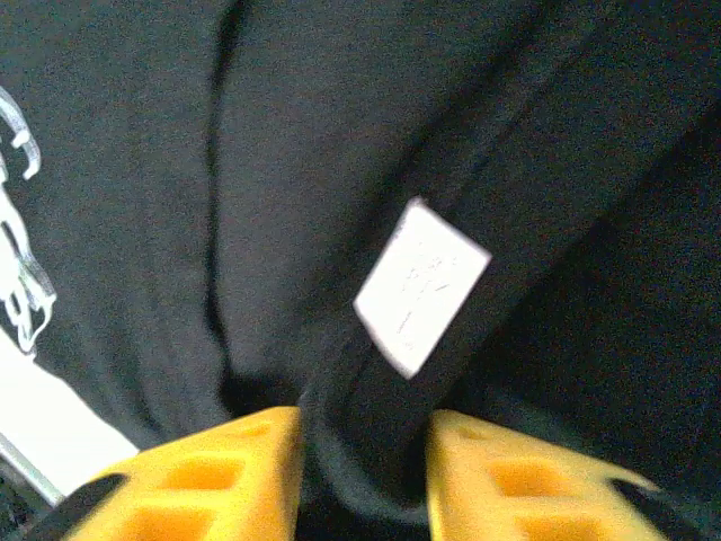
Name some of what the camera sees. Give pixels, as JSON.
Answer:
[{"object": "small white label", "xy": [423, 284]}]

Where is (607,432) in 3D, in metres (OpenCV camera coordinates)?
(0.053, 0.035, 0.094)

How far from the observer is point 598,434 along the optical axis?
0.311ft

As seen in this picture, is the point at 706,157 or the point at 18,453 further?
the point at 18,453

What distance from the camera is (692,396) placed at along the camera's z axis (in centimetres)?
8.2

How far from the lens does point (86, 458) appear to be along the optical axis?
28.6 cm

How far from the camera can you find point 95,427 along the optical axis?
0.262m

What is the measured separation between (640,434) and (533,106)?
0.230 ft

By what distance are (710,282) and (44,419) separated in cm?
38.7

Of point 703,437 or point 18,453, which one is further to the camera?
point 18,453

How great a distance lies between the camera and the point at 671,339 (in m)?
0.079

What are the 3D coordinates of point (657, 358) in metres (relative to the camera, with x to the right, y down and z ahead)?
(0.055, 0.016, 0.081)

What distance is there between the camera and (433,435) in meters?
0.080

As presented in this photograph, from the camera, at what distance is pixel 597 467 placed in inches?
2.63

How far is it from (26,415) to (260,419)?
0.358 m

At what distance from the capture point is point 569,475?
0.212 ft

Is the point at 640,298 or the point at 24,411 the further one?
the point at 24,411
